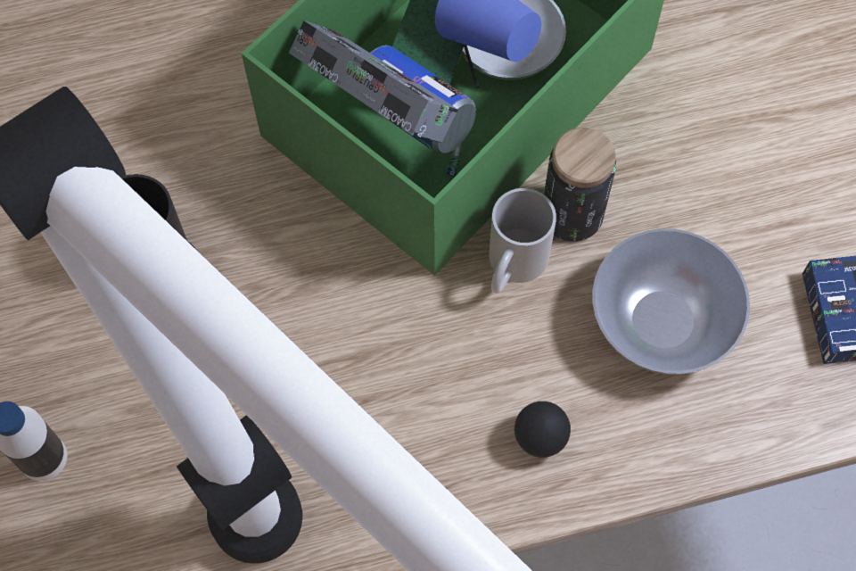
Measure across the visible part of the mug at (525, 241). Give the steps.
True size ≈ 6.2 cm
Endpoints: (491, 239), (551, 244)
Size in the image = √((551 - 491)² + (244 - 239)²) = 60 px
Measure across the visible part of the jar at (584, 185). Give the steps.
True size ≈ 6.5 cm
Endpoints: (546, 176), (609, 192)
Size in the image = √((609 - 546)² + (192 - 176)²) = 65 px
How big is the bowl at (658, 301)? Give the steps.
True size ≈ 15.9 cm
Endpoints: (593, 301), (749, 301)
Size in the image = 749 - 593 = 156 px
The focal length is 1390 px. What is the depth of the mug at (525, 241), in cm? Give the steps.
Depth = focal length × true size / size in the image = 1390 × 6.2 / 60 = 143.6 cm
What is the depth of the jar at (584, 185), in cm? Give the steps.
Depth = focal length × true size / size in the image = 1390 × 6.5 / 65 = 139.0 cm
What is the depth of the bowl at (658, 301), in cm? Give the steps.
Depth = focal length × true size / size in the image = 1390 × 15.9 / 156 = 141.7 cm
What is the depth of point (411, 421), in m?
1.433
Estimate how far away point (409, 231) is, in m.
1.448
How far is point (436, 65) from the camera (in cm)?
152.0
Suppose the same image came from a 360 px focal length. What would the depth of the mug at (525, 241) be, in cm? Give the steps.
Depth = focal length × true size / size in the image = 360 × 6.2 / 60 = 37.2 cm
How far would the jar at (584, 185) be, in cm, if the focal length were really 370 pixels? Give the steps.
Depth = focal length × true size / size in the image = 370 × 6.5 / 65 = 37.0 cm
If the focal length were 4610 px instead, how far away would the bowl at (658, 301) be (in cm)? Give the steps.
Depth = focal length × true size / size in the image = 4610 × 15.9 / 156 = 469.9 cm
